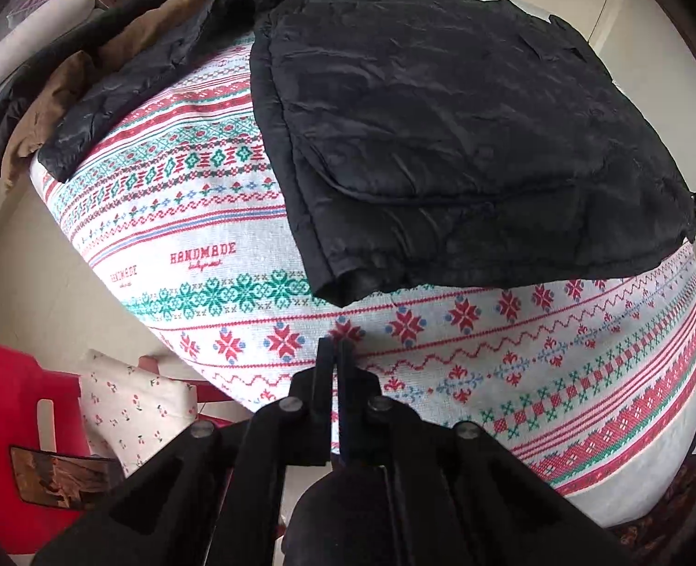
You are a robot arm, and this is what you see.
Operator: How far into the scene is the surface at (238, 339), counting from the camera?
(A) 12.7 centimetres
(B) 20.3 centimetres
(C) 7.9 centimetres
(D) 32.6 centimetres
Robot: A
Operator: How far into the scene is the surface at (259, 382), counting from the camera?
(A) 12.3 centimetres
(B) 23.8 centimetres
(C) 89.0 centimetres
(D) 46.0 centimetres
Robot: A
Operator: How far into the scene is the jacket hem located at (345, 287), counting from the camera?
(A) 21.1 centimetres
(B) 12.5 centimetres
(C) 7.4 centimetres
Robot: B
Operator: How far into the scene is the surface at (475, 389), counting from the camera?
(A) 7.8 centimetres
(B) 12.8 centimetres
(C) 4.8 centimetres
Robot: B
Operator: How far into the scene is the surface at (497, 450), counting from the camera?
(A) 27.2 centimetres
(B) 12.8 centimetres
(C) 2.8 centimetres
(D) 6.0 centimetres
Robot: D
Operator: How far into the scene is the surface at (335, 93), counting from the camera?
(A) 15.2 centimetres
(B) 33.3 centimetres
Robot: A
